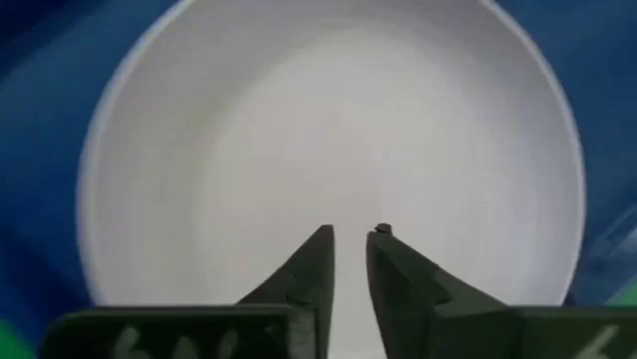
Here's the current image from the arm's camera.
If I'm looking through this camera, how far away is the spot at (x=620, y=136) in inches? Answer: 9 in.
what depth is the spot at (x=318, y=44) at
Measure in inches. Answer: 8 in from the camera.
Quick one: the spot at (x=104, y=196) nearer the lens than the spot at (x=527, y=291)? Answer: yes
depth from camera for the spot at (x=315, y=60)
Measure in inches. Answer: Estimated at 8 in.
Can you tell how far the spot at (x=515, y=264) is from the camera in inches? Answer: 9 in.
